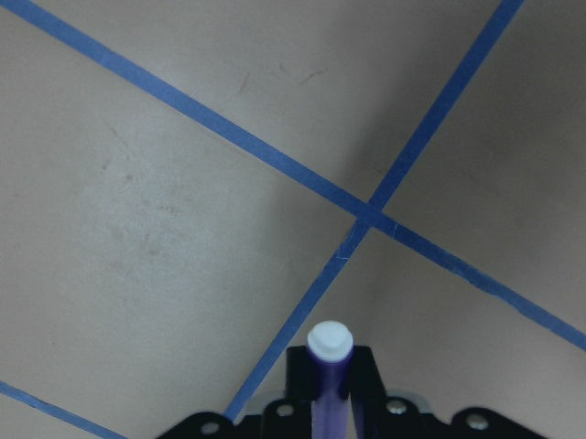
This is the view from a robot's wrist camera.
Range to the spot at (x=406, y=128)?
0.240 metres
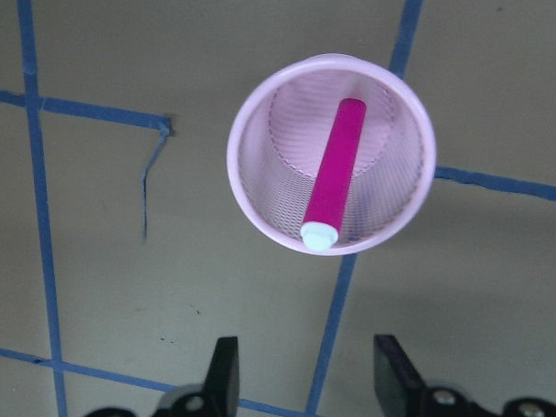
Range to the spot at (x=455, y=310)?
0.323 metres
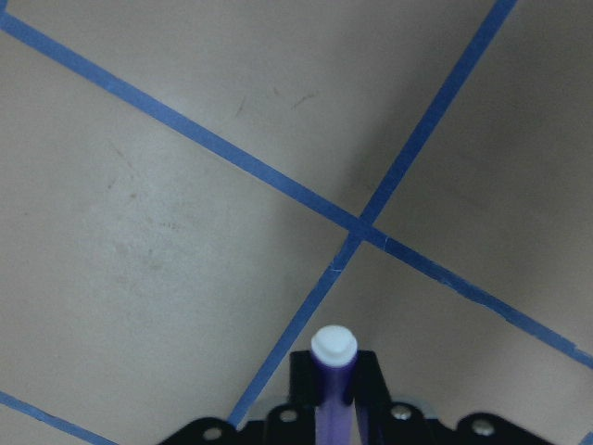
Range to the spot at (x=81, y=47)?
0.243 metres
